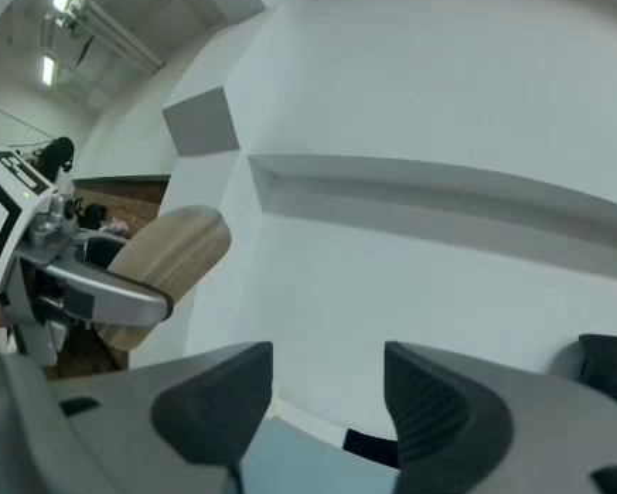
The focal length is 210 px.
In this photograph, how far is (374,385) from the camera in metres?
0.543

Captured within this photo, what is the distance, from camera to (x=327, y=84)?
60.8cm

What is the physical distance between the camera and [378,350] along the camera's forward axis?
561 mm

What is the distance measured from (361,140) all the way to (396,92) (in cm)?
20.1

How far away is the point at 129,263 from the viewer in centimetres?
13.9

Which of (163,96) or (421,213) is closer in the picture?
(421,213)

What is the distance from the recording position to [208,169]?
71.7 centimetres

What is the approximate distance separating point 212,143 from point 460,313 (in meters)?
0.973

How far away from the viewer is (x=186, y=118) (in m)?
0.678

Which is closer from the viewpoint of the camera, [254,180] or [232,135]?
[232,135]

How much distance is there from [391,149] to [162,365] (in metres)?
0.568

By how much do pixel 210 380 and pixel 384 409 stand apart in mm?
668

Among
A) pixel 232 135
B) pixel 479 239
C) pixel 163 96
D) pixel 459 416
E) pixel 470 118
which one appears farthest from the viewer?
pixel 163 96

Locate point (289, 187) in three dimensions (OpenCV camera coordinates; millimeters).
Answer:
(-74, -225, 787)

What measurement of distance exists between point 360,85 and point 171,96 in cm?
76.4

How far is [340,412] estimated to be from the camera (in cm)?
56.2

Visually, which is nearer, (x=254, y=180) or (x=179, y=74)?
(x=254, y=180)

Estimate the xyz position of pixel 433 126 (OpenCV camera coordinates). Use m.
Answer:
(0.317, -0.307, 0.445)

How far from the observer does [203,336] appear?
65.6 cm

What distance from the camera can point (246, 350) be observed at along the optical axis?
0.323ft

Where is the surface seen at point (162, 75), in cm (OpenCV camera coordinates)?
(-161.0, -180.7, 166.1)

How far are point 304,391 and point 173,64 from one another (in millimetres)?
2932

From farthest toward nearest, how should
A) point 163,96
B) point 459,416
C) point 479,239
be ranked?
point 163,96, point 479,239, point 459,416
